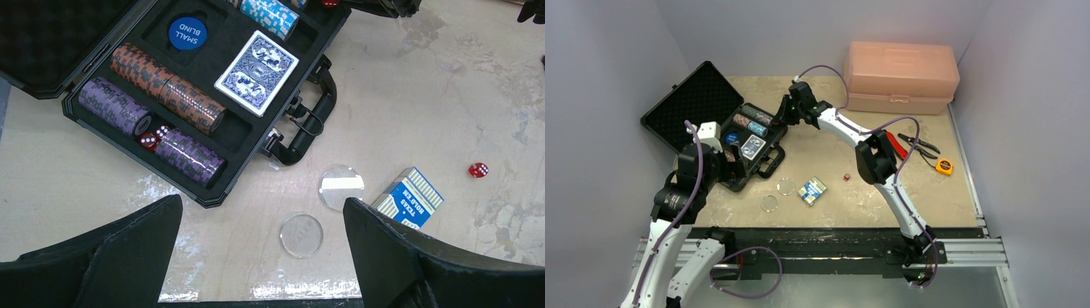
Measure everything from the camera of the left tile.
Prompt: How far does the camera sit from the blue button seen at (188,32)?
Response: Close to 35.5 cm.

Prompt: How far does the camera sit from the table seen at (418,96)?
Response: Close to 43.8 cm.

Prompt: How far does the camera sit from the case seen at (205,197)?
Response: Close to 31.5 cm.

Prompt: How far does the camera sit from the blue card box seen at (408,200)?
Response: Close to 38.7 cm.

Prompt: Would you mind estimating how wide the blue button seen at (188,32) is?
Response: About 4.9 cm across.

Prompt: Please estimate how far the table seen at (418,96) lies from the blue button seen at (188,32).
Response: Close to 35.6 cm.

